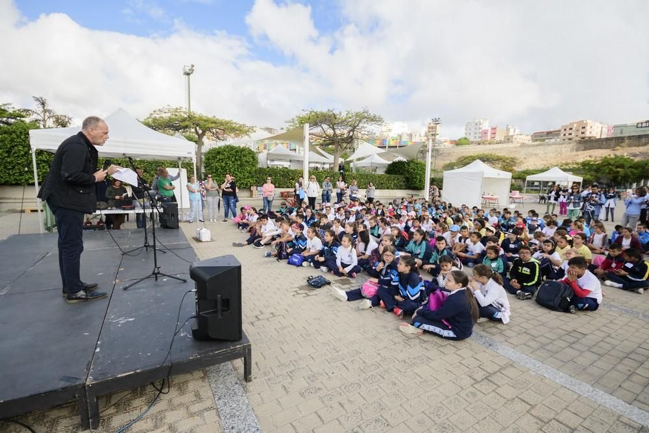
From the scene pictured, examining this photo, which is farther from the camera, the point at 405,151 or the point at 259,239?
the point at 405,151

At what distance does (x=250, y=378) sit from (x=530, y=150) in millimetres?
58308

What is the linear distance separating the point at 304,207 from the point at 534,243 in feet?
22.5

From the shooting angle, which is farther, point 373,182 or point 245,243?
point 373,182

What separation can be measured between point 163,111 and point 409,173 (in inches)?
731

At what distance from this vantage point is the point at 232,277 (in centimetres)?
244

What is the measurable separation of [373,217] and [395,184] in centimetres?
1494

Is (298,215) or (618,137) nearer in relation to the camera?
(298,215)

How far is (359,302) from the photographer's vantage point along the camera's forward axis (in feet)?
15.3

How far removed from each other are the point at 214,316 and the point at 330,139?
2248 centimetres

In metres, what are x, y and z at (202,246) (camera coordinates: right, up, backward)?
(-3.24, -0.80, -8.05)

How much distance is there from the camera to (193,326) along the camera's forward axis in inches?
109

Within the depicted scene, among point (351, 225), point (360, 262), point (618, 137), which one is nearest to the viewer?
point (360, 262)

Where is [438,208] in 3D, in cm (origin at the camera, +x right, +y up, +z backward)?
(472, 35, -1252)

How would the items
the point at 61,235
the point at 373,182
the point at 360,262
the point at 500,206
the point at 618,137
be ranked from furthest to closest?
the point at 618,137, the point at 373,182, the point at 500,206, the point at 360,262, the point at 61,235

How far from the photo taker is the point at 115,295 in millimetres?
3471

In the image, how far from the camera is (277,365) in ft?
9.95

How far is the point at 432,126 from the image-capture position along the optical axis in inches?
1720

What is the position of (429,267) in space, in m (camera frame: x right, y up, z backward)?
(2.11, -1.03, -6.07)

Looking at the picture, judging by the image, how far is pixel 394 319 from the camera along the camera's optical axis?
161 inches

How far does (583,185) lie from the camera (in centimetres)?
3169

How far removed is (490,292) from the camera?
4.05m

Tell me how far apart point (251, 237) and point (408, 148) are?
1478cm
